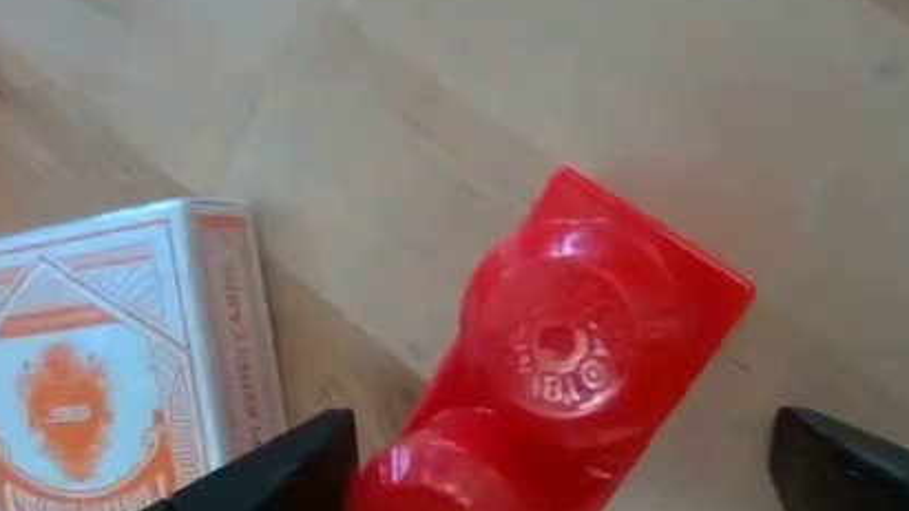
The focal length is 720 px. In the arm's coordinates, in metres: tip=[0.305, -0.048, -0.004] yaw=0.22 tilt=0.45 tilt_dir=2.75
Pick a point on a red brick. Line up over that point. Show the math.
Red brick: at (542, 412)
Where the gripper would land: (579, 443)
Error right in the image ≈ 0.002 m
Error up in the image ≈ 0.010 m
Image right, in the arm's axes = (cos(yaw), sin(yaw)) = (cos(0.22), sin(0.22)) = (0.976, 0.218)
Image up, in the arm's axes = (-sin(yaw), cos(yaw)) = (-0.218, 0.976)
Move = error right × image right + error up × image up = 0.002 × (0.976, 0.218) + 0.010 × (-0.218, 0.976) = (0.000, 0.010) m
Target = tip + move = (0.305, -0.048) + (0.000, 0.010) = (0.305, -0.038) m
Distance to move = √(0.000² + 0.010²) = 0.010 m
Lined up to begin with (within 0.02 m)? 0.010 < 0.02, so yes
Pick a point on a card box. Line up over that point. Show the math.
Card box: at (91, 381)
Where the gripper would land: (579, 443)
Error right in the image ≈ -0.087 m
Error up in the image ≈ 0.006 m
Image right, in the arm's axes = (cos(yaw), sin(yaw)) = (cos(0.22), sin(0.22)) = (0.976, 0.218)
Image up, in the arm's axes = (-sin(yaw), cos(yaw)) = (-0.218, 0.976)
Move = error right × image right + error up × image up = -0.087 × (0.976, 0.218) + 0.006 × (-0.218, 0.976) = (-0.086, -0.013) m
Target = tip + move = (0.305, -0.048) + (-0.086, -0.013) = (0.219, -0.061) m
Distance to move = √((-0.086)² + (-0.013)²) = 0.087 m
Lined up to begin with (within 0.02 m)? 0.087 ≥ 0.02, so no
